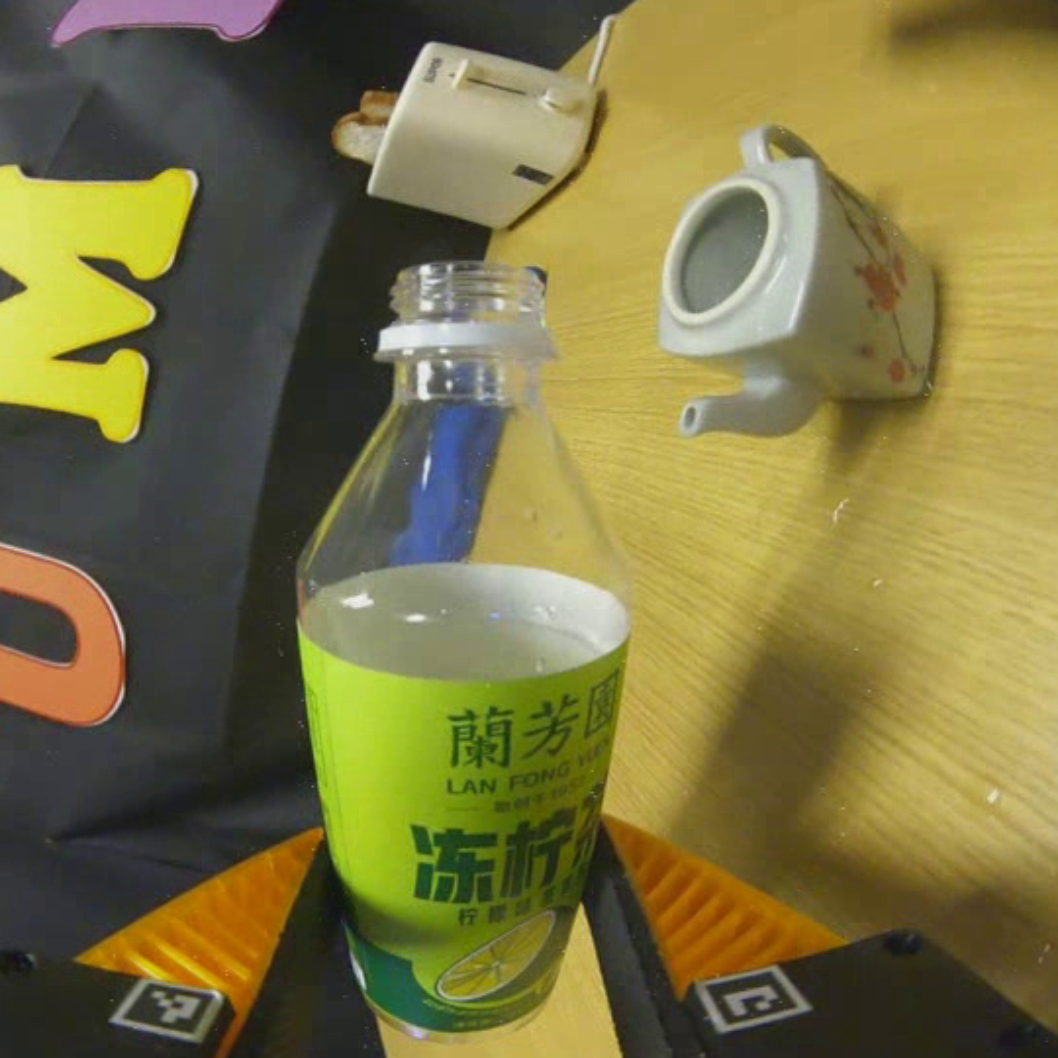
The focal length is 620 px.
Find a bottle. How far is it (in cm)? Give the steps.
Pixel: (457, 569)
Edges: (300, 650), (624, 650)
Apparent span = 624 − 300 = 324 px
Actual span ≈ 5.2 cm
Distance from the camera = focal length × actual span / apparent span = 620 × 5.2 / 324 = 10.0 cm
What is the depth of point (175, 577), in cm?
64.9
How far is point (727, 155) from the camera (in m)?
0.207
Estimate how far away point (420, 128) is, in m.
0.324
